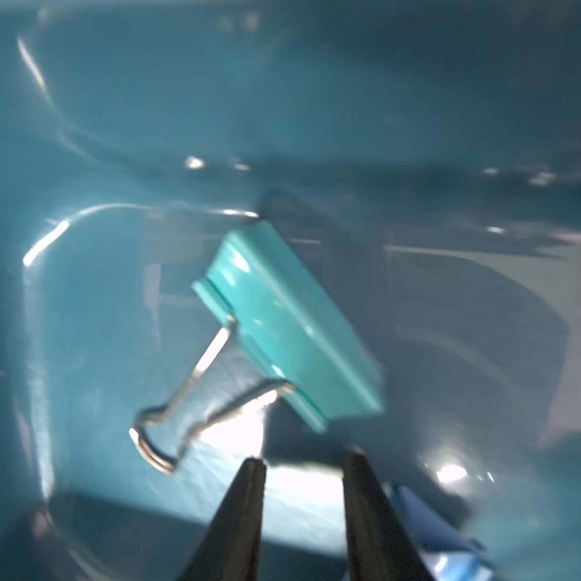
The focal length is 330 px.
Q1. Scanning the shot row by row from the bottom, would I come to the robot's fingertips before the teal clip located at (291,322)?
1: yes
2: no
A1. 1

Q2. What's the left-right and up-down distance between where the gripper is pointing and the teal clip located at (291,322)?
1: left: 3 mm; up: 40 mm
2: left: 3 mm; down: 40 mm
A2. 1

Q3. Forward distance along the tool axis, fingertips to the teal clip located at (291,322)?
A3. 14 mm

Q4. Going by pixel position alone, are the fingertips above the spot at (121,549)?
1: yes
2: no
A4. 1

